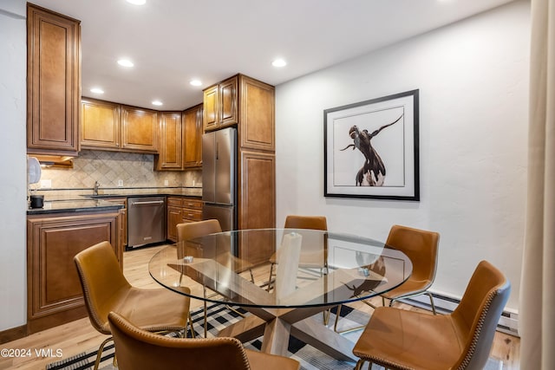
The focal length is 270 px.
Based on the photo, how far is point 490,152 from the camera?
2.11m

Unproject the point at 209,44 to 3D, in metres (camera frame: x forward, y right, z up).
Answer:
(2.61, -0.66, 1.36)

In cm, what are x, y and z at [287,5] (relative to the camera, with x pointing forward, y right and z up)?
(205, 8, 136)

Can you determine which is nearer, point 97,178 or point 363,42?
point 363,42

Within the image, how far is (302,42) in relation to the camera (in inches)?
102

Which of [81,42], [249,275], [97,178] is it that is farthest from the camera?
[97,178]

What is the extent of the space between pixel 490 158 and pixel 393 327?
1.66 metres

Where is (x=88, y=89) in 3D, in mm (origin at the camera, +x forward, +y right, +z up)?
(3809, -2672, 1345)

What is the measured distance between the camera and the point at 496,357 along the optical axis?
1688 mm

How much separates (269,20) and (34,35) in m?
1.77

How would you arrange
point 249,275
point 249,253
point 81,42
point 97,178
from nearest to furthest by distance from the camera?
point 249,275 → point 249,253 → point 81,42 → point 97,178

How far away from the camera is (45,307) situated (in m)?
2.02

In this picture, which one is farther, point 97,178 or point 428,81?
point 97,178

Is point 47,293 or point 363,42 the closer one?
point 47,293

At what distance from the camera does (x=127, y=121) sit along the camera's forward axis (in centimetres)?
458

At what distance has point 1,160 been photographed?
1.83m

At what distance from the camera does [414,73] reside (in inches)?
98.9

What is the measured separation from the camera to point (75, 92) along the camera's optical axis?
2.20 metres

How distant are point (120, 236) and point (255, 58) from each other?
2.22 m

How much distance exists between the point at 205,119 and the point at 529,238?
3702 mm

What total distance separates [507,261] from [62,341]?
10.7ft

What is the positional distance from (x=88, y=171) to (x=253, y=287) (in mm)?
4357

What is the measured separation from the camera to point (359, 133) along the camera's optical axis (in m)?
2.86
